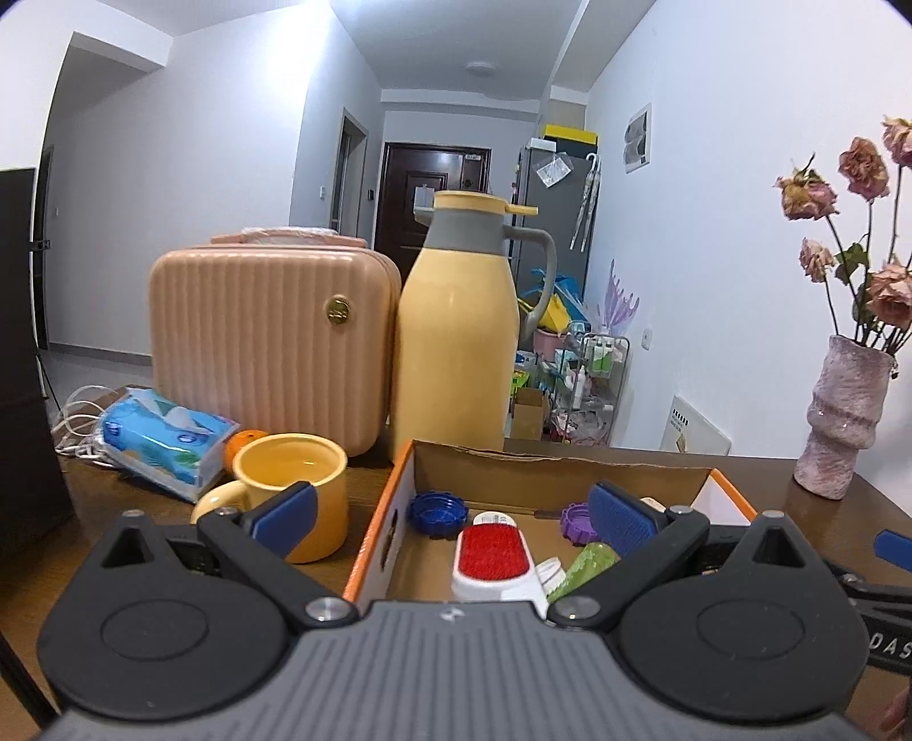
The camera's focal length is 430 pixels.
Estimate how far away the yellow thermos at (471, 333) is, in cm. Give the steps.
Physical size ~ 13.1 cm
Opposite edges: (398, 321), (518, 342)
Size in the image = sqrt((518 - 398)**2 + (342 - 321)**2) = 122 px
Distance = focal length * physical size / size in the image = 430 * 13.1 / 122 = 46.2 cm
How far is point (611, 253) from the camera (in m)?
2.37
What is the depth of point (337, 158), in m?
3.04
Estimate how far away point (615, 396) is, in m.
2.07
